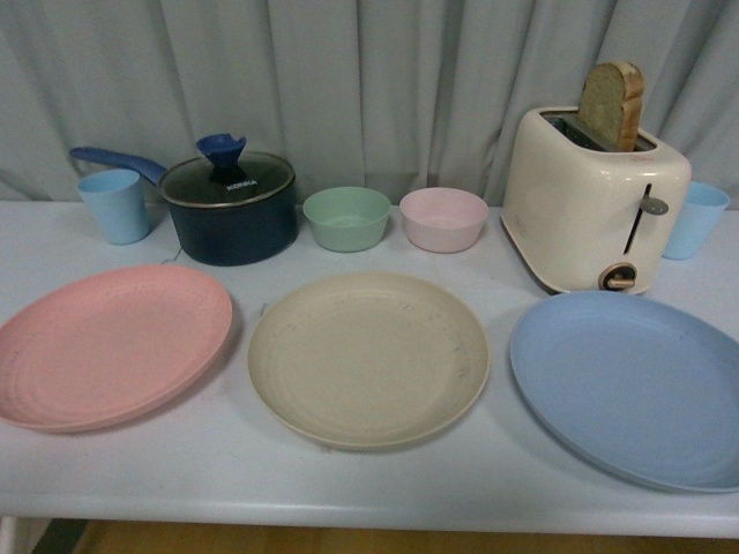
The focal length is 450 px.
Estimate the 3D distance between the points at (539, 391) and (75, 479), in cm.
40.4
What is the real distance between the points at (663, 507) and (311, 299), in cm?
35.5
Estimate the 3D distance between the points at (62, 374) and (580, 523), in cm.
46.3
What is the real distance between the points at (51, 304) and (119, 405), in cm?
17.0
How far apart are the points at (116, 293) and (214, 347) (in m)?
0.162
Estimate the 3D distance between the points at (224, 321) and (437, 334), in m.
0.221
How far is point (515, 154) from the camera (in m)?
0.600
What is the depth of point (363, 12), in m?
0.537
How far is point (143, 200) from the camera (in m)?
0.610
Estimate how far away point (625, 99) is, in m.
0.476
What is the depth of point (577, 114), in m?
0.565
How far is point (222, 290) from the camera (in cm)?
49.0
